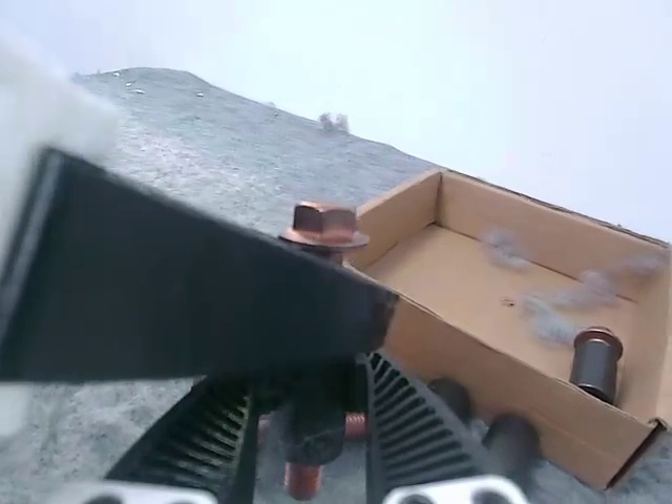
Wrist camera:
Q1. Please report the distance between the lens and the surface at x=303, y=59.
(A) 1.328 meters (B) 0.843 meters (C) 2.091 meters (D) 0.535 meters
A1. D

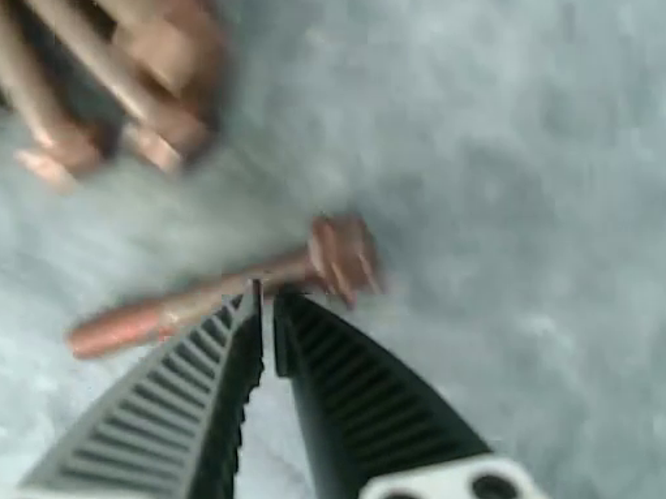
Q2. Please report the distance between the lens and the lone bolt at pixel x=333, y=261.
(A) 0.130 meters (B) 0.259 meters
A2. A

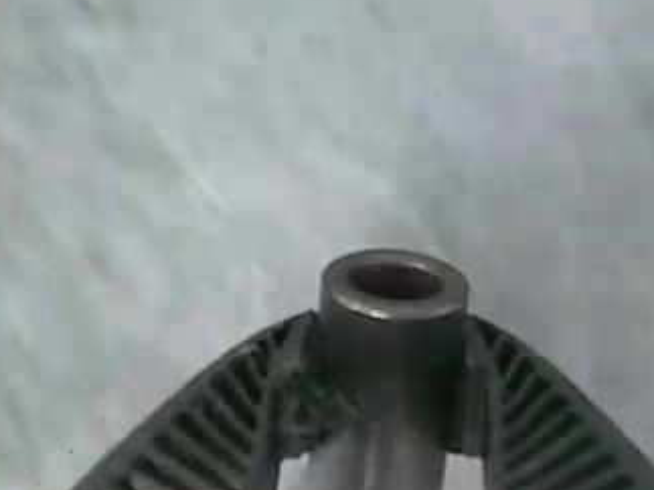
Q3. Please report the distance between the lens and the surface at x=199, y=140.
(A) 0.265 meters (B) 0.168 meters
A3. B

